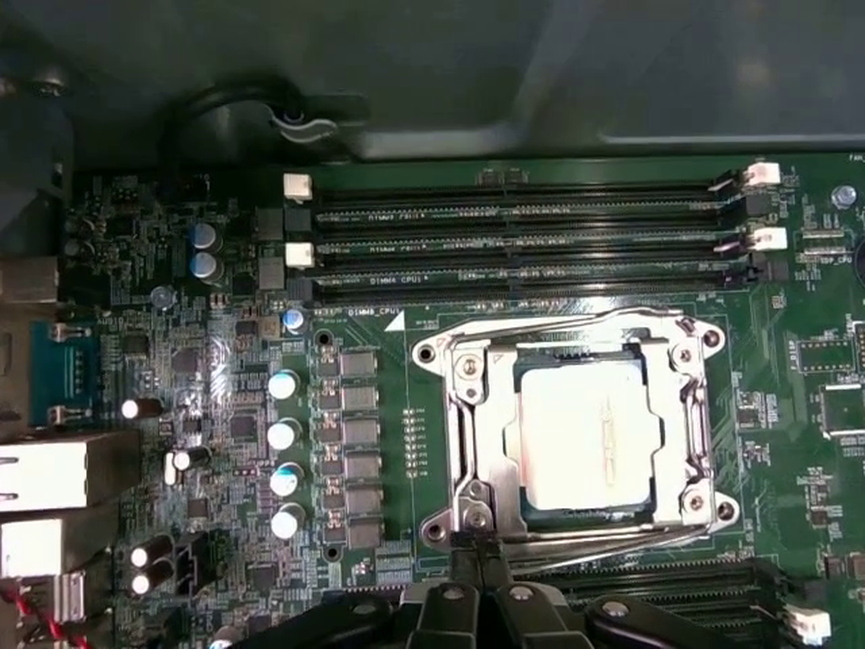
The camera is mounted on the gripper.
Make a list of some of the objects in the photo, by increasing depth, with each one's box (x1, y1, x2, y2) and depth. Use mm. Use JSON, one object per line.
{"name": "black cable", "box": [158, 77, 304, 177], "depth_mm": 138}
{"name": "green motherboard", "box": [61, 153, 865, 648], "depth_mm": 167}

